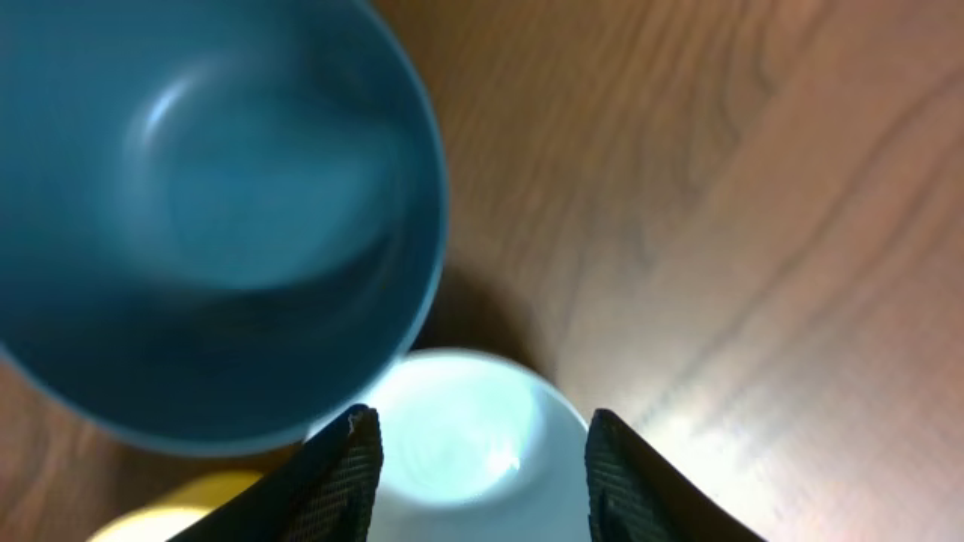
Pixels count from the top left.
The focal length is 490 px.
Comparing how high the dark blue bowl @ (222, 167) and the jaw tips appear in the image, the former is higher.
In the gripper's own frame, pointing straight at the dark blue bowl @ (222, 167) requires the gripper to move up.
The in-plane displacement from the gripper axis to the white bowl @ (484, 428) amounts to 0.2 cm right and 8.9 cm down.
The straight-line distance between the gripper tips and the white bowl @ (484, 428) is 13.5 cm.
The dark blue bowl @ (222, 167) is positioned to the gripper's left.
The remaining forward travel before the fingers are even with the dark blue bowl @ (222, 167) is 13.8 cm.
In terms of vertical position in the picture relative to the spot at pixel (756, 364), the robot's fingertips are further down.
